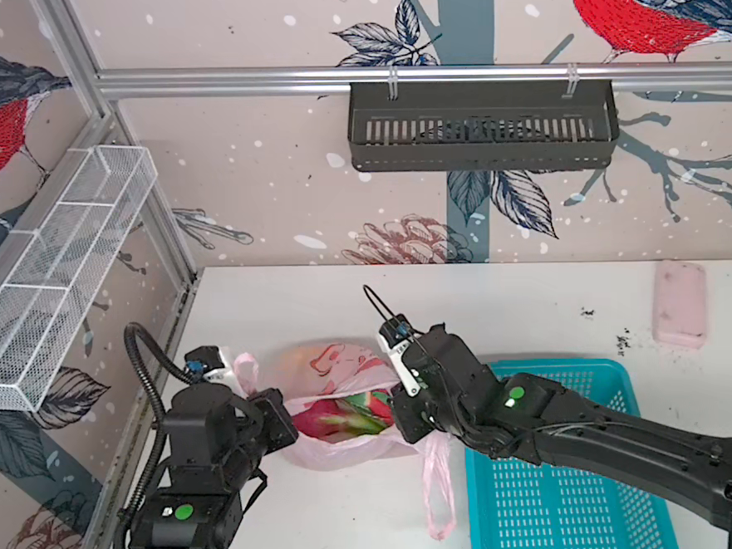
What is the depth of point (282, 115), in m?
1.04
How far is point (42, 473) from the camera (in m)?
0.85
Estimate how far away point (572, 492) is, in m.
0.93
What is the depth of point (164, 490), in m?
0.59
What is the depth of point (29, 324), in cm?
75.0
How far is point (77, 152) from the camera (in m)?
0.92
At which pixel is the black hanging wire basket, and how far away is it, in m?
(392, 129), 0.973 m
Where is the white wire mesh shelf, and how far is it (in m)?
(7, 362), 0.711 m
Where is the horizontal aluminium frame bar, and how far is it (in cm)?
(106, 80), 95.7 cm
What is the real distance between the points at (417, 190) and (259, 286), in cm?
39.3
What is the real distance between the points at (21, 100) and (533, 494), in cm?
92.7
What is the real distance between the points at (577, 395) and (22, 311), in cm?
68.7
